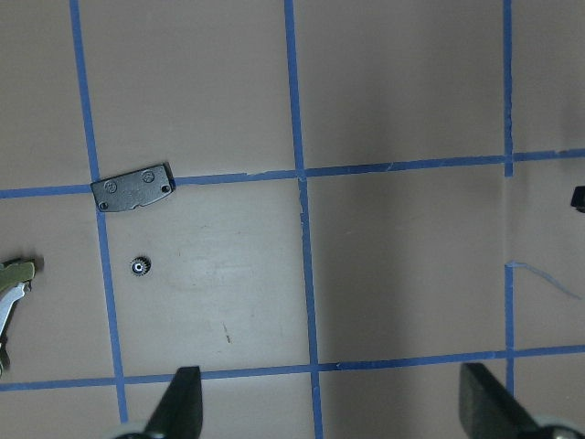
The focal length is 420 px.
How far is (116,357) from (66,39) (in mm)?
377

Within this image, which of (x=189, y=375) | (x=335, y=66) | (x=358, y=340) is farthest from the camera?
(x=358, y=340)

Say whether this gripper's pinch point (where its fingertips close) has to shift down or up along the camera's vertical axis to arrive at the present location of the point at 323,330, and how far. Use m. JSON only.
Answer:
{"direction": "down", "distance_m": 0.076}

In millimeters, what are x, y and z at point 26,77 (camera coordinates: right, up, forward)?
(-306, 164, 482)

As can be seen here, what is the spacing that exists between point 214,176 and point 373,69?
8.62 inches

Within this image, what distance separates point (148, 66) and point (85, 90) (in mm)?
78

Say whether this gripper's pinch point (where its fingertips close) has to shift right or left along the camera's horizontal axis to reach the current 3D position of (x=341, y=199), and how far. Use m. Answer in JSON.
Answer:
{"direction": "right", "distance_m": 0.042}

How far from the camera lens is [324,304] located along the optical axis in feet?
1.685

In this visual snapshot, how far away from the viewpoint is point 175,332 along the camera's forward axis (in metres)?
0.518

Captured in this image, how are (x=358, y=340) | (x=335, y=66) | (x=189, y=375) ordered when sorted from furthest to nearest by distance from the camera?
(x=358, y=340), (x=335, y=66), (x=189, y=375)

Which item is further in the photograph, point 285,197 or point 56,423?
point 56,423

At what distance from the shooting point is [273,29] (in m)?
0.477

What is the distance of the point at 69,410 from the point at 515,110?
649 mm

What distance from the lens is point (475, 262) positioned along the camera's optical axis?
50.8cm

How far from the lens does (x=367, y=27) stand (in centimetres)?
47.7

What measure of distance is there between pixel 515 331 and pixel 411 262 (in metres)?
0.155

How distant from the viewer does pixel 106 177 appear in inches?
19.52

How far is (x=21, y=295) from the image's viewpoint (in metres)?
0.499

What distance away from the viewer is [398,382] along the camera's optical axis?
526 mm

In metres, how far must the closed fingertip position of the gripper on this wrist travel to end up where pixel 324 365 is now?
0.382

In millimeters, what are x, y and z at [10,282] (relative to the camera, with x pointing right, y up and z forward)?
(-328, -70, 488)

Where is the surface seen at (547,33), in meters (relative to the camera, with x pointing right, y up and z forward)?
(0.286, 0.213, 0.477)

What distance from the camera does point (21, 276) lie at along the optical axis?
48.9cm

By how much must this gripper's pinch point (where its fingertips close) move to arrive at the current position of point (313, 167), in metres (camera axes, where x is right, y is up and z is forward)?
(0.010, 0.120, 0.334)

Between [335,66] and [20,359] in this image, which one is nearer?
[335,66]

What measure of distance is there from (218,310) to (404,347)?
23.1 cm

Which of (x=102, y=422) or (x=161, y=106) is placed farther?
(x=102, y=422)
